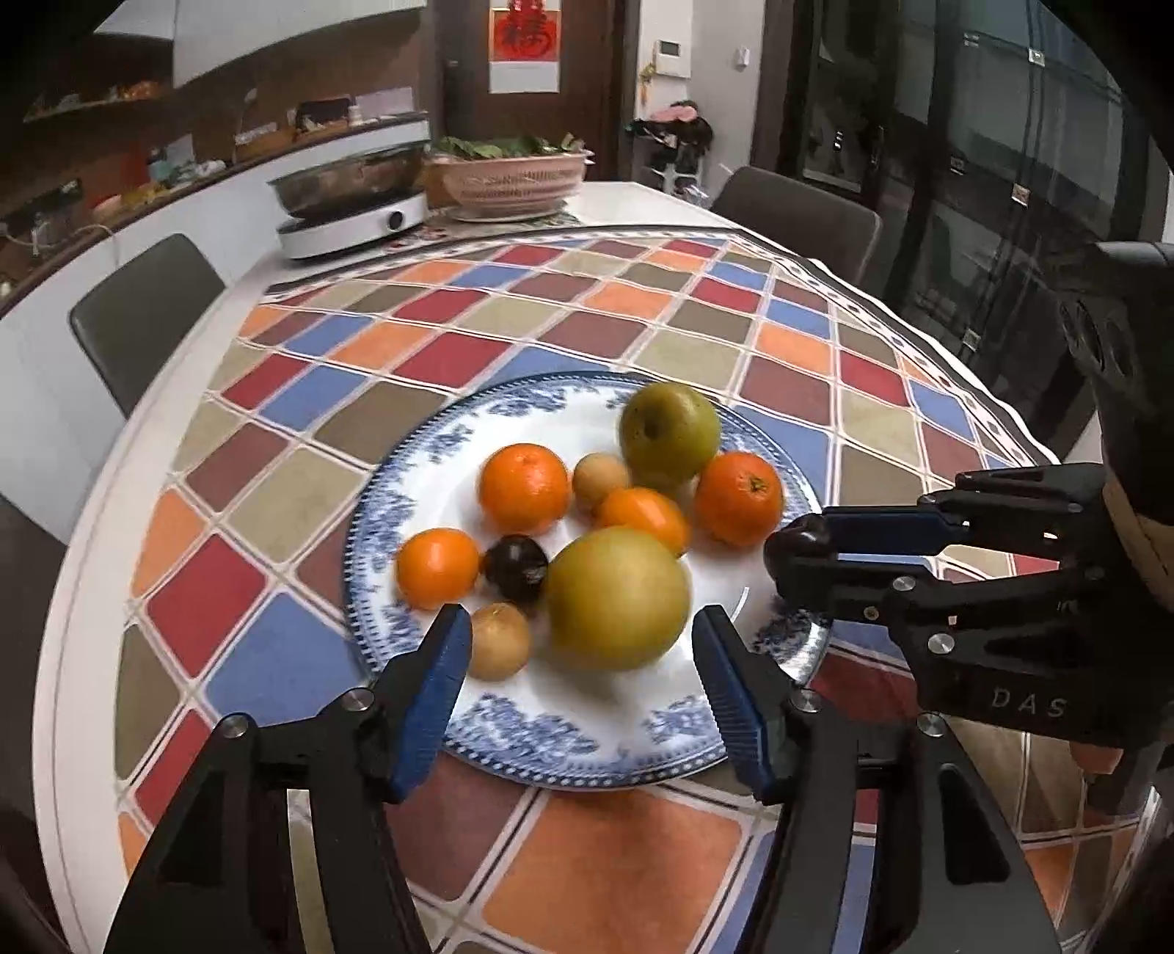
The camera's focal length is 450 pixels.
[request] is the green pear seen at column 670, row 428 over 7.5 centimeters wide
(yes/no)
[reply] No
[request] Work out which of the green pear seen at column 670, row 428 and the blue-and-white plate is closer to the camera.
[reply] The blue-and-white plate
